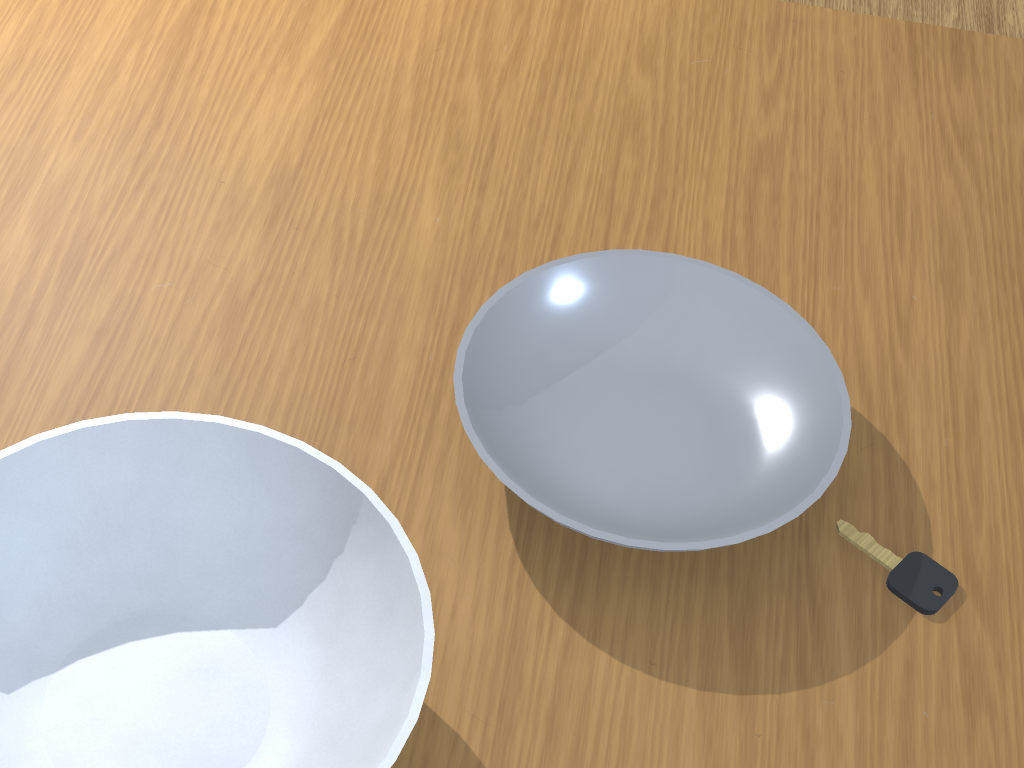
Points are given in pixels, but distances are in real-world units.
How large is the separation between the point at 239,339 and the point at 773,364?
200 millimetres

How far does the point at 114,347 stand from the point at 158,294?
0.031 meters

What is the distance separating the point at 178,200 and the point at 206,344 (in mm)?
81

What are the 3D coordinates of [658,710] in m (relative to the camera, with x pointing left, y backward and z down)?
(-0.047, -0.538, 0.105)

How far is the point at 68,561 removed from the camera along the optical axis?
0.539m

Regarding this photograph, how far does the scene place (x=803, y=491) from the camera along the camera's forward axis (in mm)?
574

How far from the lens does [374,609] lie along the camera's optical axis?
522mm

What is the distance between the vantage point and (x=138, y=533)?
0.547 meters

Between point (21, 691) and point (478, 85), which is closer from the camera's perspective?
point (21, 691)

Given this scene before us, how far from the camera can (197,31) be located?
2.465 ft

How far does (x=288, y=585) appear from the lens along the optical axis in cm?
54.2

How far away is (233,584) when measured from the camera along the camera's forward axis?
0.547 m

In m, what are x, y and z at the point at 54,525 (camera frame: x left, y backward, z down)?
(0.147, -0.537, 0.045)

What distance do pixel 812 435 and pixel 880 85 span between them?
23.9 cm

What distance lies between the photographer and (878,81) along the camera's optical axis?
0.771 m

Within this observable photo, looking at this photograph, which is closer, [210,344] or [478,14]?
[210,344]
